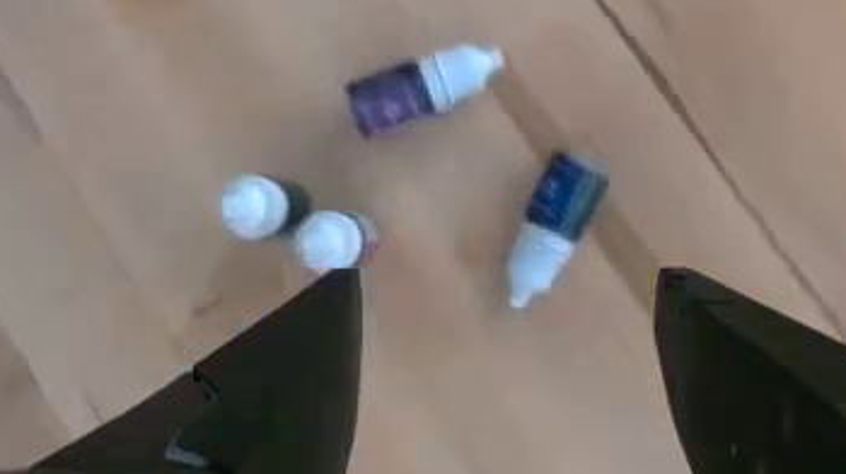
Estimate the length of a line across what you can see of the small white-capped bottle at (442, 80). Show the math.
Real size ≈ 4.8 cm
Opposite edges: (354, 110), (503, 61)
Size in pixels = sqrt((503 - 354)^2 + (110 - 61)^2) = 157 px
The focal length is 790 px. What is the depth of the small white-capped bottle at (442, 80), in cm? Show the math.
Depth = focal length * real size / size in pixels = 790 * 4.8 / 157 = 24.2 cm
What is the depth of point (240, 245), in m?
0.257
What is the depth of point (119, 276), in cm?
26.0
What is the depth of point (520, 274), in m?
0.235
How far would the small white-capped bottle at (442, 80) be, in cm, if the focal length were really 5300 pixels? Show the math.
Depth = focal length * real size / size in pixels = 5300 * 4.8 / 157 = 162.0 cm
